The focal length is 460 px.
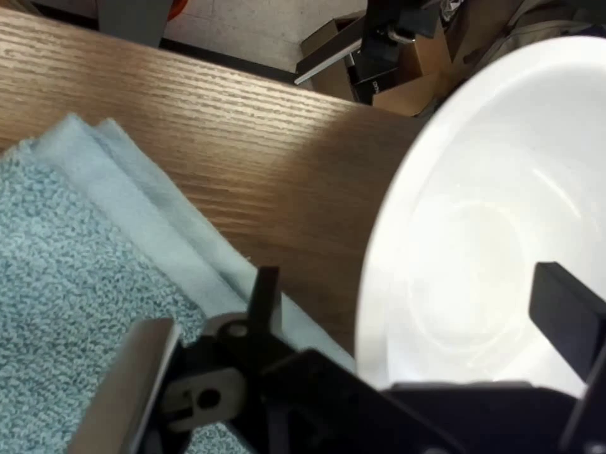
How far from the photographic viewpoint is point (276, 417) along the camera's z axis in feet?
0.307

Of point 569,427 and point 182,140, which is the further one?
point 182,140

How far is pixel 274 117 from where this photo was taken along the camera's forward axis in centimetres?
19.5

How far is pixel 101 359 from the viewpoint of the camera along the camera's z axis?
16.3cm

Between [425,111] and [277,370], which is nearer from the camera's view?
[277,370]

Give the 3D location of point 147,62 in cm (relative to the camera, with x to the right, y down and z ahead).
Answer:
(-5.7, -6.1, 17.6)

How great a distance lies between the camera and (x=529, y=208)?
21.4 centimetres

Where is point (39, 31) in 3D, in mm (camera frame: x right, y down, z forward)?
(-89, -66, 164)

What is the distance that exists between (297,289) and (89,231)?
0.287 feet

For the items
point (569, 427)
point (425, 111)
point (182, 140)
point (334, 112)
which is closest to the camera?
point (569, 427)

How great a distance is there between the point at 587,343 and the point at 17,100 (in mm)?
195

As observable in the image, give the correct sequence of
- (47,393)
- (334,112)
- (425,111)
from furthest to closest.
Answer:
(425,111)
(334,112)
(47,393)

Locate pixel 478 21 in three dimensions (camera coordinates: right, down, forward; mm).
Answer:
(318, -373, 822)

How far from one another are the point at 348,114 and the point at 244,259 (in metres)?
0.081

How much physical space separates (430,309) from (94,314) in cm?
13.5

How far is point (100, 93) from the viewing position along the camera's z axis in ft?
0.565

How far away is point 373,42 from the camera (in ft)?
0.782

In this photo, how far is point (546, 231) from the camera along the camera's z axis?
217 millimetres

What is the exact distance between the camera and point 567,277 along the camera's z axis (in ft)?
0.464

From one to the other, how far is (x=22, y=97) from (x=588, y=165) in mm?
229

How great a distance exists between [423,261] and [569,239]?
0.254ft

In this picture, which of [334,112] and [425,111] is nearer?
[334,112]

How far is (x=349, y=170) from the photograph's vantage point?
0.687 ft
